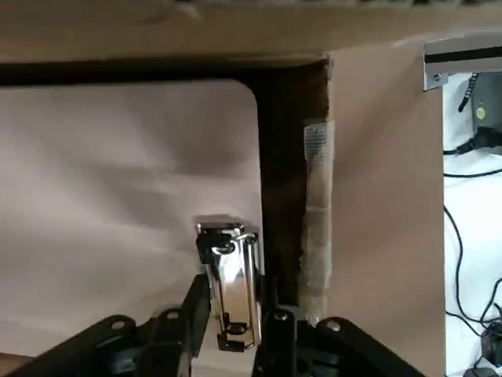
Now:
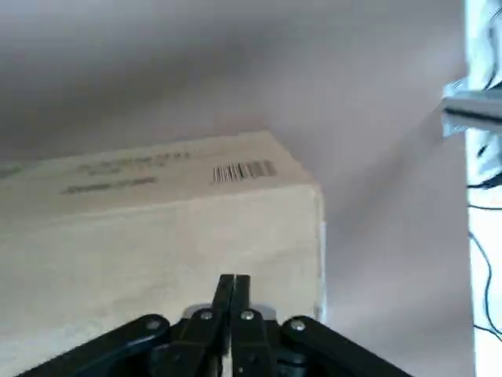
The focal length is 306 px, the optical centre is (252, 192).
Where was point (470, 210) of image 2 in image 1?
[444, 179]
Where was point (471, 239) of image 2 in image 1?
[445, 215]
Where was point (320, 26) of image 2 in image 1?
out of view
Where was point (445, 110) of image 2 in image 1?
[425, 57]
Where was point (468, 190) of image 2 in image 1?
[443, 156]
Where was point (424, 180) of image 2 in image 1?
[403, 140]
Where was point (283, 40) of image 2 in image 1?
out of view
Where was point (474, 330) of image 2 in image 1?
[446, 317]
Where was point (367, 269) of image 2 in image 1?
[342, 248]
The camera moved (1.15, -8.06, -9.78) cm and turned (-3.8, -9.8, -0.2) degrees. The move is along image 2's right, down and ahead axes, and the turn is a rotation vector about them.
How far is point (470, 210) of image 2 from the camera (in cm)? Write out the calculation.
Match in image 1: (444, 179)
Lens distortion: small
Corrected for the turn = (444, 179) rotated by (3.8, 9.8, 0.2) degrees = (528, 156)
Parallax in x = 528 - 470 = 58 px
Pixels from centre = 528 - 252 = 276 px
Depth = (focal length * move right - pixels from centre * move ahead) / parallax = (306 * 1.15 - 276 * (-9.78)) / 58 = (351.9 - (-2699.28)) / 58 = 3051.18 / 58 = 52.6 cm
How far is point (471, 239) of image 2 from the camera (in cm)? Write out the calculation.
Match in image 1: (445, 215)
Lens distortion: small
Corrected for the turn = (445, 215) rotated by (3.8, 9.8, 0.2) degrees = (527, 197)
Parallax in x = 527 - 471 = 56 px
Pixels from centre = 527 - 252 = 275 px
Depth = (focal length * move right - pixels from centre * move ahead) / parallax = (306 * 1.15 - 275 * (-9.78)) / 56 = (351.9 - (-2689.5)) / 56 = 3041.4 / 56 = 54.3 cm
